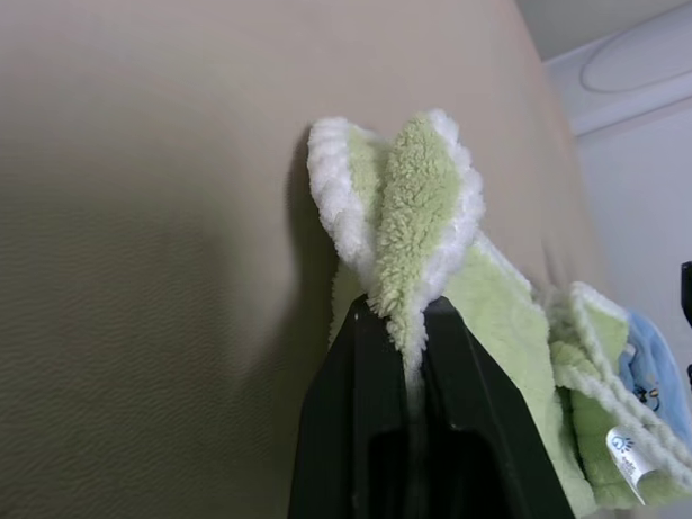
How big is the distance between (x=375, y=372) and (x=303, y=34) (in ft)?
0.375

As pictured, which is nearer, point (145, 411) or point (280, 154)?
point (145, 411)

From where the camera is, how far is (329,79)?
0.469ft

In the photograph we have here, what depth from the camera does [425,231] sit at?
8.2 cm

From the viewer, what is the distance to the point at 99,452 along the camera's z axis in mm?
66

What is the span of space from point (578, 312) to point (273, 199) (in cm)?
16.3

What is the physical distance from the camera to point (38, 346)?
6.3cm

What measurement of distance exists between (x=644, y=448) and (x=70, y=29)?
0.225m

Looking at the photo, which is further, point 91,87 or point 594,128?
point 594,128

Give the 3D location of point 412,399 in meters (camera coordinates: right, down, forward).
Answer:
(0.010, 0.021, 0.067)

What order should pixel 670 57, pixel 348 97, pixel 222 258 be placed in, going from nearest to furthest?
pixel 222 258
pixel 348 97
pixel 670 57

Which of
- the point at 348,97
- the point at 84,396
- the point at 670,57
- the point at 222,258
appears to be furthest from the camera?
the point at 670,57

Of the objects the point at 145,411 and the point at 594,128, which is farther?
the point at 594,128

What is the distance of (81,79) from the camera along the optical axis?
7.8 cm

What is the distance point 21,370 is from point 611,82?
1049 mm

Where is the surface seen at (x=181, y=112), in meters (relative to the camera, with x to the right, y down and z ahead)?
(-0.035, -0.031, 0.093)

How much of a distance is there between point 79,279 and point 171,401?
2.5 centimetres

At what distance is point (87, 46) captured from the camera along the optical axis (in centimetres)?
8.0

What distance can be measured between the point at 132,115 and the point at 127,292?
0.114ft

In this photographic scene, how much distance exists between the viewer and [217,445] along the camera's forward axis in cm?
8.0

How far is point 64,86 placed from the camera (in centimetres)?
7.5

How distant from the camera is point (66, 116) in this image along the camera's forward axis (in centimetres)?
7.4

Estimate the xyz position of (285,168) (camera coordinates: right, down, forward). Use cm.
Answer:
(-1.6, -2.4, 11.4)
